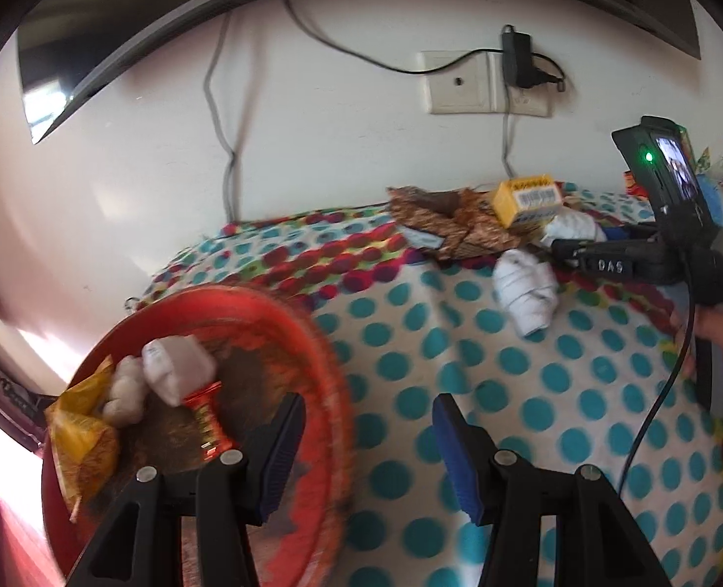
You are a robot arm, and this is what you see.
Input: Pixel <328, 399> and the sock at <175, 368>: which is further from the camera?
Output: The sock at <175, 368>
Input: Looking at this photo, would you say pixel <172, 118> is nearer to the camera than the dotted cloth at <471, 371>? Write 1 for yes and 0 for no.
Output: 0
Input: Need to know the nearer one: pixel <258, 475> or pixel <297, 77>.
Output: Pixel <258, 475>
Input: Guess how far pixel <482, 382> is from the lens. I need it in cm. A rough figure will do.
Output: 19 centimeters
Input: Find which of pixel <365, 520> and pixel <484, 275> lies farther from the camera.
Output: Pixel <484, 275>
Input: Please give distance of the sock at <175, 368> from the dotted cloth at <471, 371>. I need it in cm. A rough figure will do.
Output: 22 centimeters
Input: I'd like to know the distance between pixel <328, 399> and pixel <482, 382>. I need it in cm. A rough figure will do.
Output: 10 centimeters
